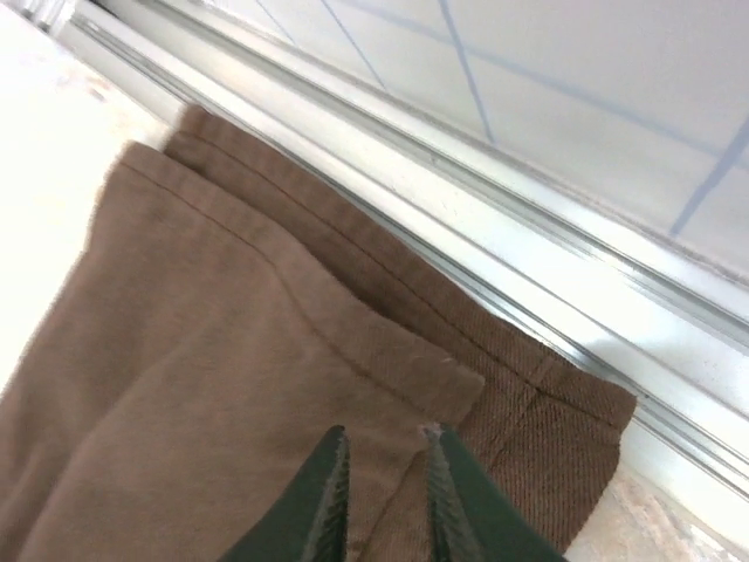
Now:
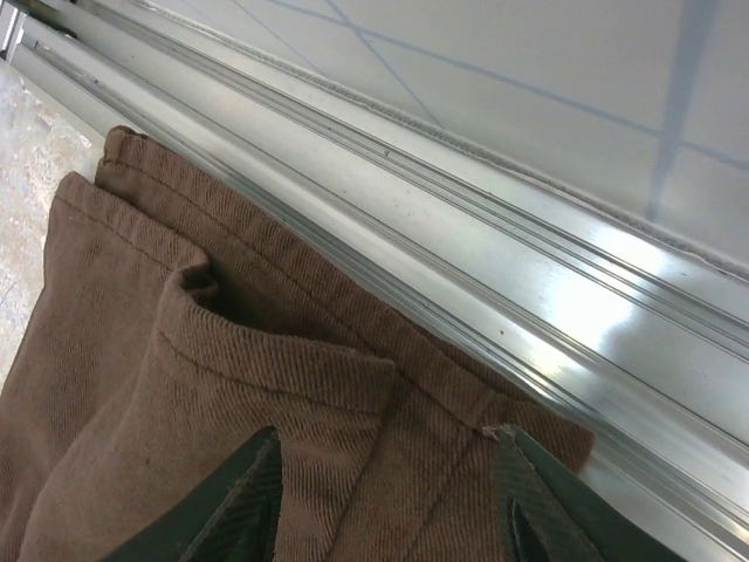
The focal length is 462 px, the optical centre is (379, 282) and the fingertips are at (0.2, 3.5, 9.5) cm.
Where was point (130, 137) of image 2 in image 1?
[207, 115]
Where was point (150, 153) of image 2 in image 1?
[225, 131]
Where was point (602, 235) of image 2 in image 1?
[626, 242]
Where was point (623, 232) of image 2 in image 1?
[648, 242]
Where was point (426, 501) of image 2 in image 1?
[492, 448]
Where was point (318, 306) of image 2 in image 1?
[392, 277]
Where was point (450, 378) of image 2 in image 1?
[514, 345]
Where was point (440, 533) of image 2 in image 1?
[504, 477]
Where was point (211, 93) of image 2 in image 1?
[264, 87]
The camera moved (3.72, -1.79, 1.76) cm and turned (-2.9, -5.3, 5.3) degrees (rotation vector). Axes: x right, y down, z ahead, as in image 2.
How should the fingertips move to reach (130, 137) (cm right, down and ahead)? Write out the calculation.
In image 1: (207, 115)
Lens distortion: small
With the camera's turn undone = (207, 115) rotated by (2.9, 5.3, -5.3) degrees = (236, 108)
Disparity in x = 236 - 130 = 106 px
Pixels from centre = 236 - 379 = -143 px
Depth = (focal length × move right - pixels from centre × move ahead) / disparity = (462 × 3.72 - (-143) × 1.76) / 106 = (1718.64 - (-251.68)) / 106 = 1970.32 / 106 = 18.6 cm
Right of the camera ≈ -10.2 cm
Down from the camera ≈ -5.9 cm
From the fingertips = (right, down, depth) - fingertips = (-10.2, -5.9, 18.6) - (0.2, 3.5, 9.5) = (-10.4, -9.4, 9.1) cm
Between the fingers? no
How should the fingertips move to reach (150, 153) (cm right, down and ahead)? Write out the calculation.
In image 1: (225, 131)
Lens distortion: small
With the camera's turn undone = (225, 131) rotated by (2.9, 5.3, -5.3) degrees = (255, 122)
Disparity in x = 255 - 150 = 105 px
Pixels from centre = 255 - 379 = -124 px
Depth = (focal length × move right - pixels from centre × move ahead) / disparity = (462 × 3.72 - (-124) × 1.76) / 105 = (1718.64 - (-218.24)) / 105 = 1936.88 / 105 = 18.4 cm
Right of the camera = (x - centre x) × depth / focal length = (150 - 379) × 18.4 / 462 = -9.1 cm
Down from the camera = (y - centre y) × depth / focal length = (153 - 282) × 18.4 / 462 = -5.1 cm
From the fingertips = (right, down, depth) - fingertips = (-9.1, -5.1, 18.4) - (0.2, 3.5, 9.5) = (-9.3, -8.6, 8.9) cm
Between the fingers? no
